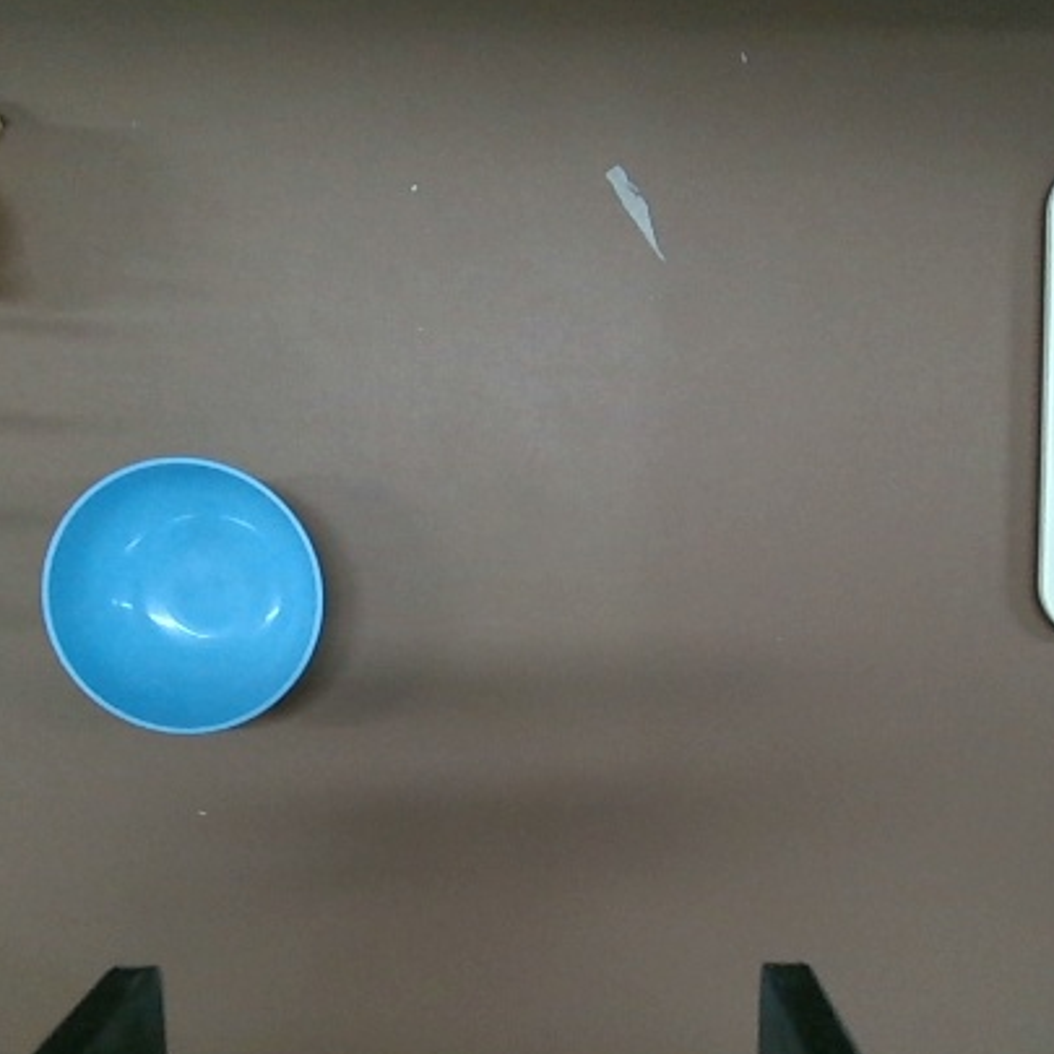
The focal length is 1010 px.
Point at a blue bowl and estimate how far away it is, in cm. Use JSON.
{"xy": [183, 586], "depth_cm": 52.6}
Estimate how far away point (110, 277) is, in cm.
52.0
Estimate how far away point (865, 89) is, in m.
0.527
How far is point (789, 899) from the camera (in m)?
0.568
